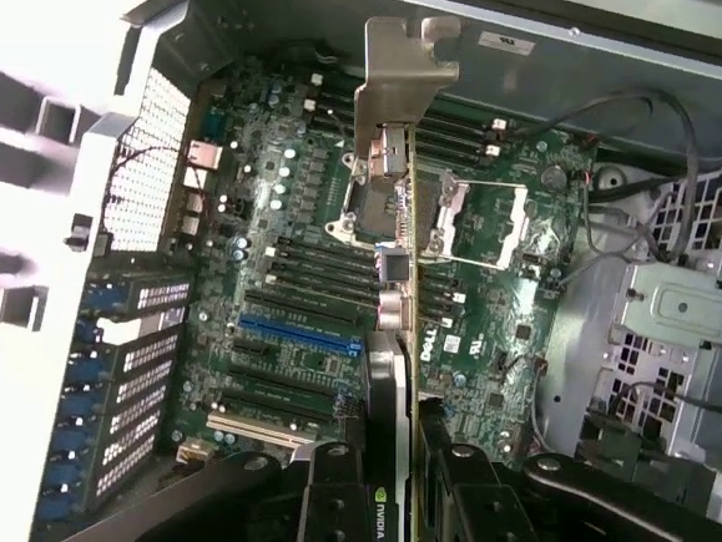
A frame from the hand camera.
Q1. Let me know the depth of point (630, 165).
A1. About 40.2cm

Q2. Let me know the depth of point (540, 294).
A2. About 39.1cm

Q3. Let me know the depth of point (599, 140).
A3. About 38.7cm

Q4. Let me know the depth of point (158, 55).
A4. About 27.0cm

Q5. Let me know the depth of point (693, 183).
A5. About 30.3cm

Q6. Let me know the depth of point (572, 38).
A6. About 23.9cm

